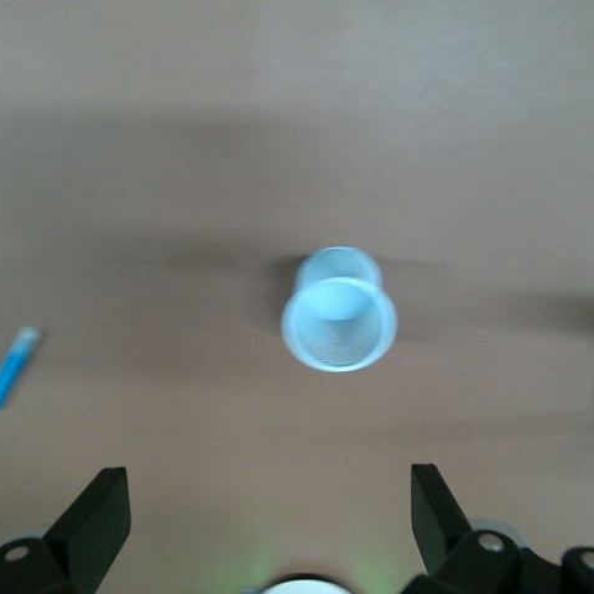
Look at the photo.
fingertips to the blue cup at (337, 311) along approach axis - 335 millimetres.
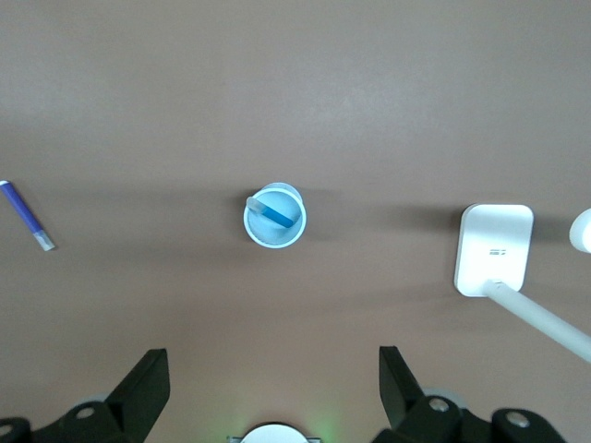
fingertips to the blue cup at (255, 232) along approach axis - 382 millimetres.
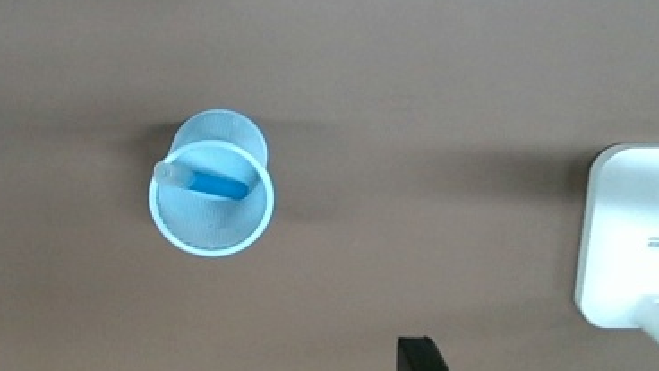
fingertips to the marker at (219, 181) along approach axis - 415 millimetres.
